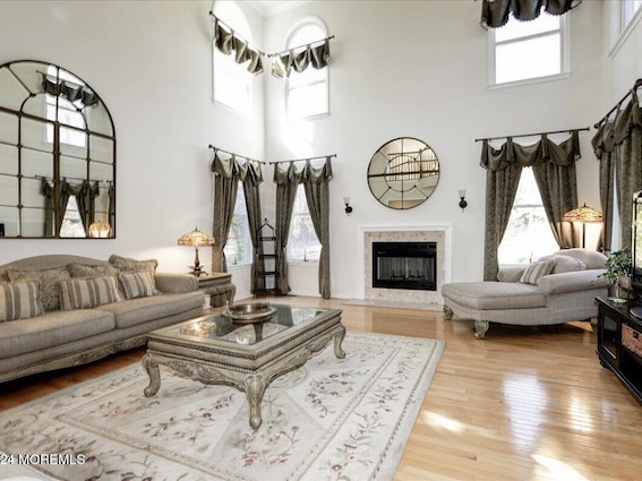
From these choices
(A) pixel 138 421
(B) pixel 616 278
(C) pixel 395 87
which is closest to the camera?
(A) pixel 138 421

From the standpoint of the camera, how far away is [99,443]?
2.09 meters

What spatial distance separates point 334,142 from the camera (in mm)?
6577

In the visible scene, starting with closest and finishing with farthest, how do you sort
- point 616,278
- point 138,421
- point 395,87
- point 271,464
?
point 271,464, point 138,421, point 616,278, point 395,87

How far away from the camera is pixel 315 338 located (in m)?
2.80

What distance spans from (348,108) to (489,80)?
92.2 inches

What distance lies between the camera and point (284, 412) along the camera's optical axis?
237 cm

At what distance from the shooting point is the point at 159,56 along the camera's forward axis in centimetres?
502

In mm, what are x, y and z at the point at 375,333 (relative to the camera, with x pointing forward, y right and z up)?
(4206, 642, -1086)

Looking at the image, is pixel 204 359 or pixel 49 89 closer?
pixel 204 359

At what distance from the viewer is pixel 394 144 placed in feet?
20.1

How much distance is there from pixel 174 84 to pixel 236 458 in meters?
5.05

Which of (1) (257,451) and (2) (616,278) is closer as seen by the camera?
(1) (257,451)

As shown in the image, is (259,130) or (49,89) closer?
(49,89)

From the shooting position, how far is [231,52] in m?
6.09

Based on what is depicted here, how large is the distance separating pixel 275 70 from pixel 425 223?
13.1 ft

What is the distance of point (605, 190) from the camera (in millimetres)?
4499

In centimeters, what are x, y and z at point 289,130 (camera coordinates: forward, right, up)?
(697, -60, 211)

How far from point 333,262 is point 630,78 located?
4766 mm

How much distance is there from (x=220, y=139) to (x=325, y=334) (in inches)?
170

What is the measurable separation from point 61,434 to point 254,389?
1182 mm

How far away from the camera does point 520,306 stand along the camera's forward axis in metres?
3.94

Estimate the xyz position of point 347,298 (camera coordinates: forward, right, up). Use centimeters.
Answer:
(648, 48, -104)
